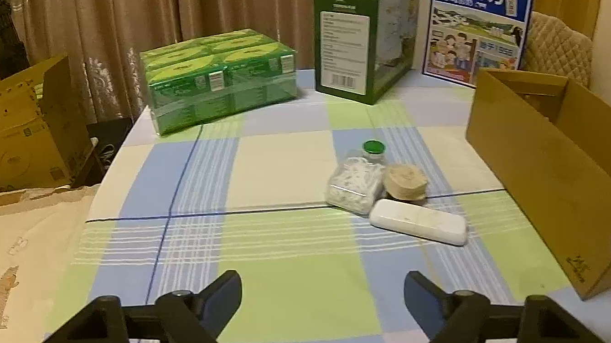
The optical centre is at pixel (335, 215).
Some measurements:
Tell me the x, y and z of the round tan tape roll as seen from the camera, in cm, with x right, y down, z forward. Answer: 9.6, -1.2, 38.9
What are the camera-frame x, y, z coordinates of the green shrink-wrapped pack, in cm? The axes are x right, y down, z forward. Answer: -17.3, -18.8, 52.3
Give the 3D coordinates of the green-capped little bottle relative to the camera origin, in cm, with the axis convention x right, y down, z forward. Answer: 6.5, -6.0, 45.0
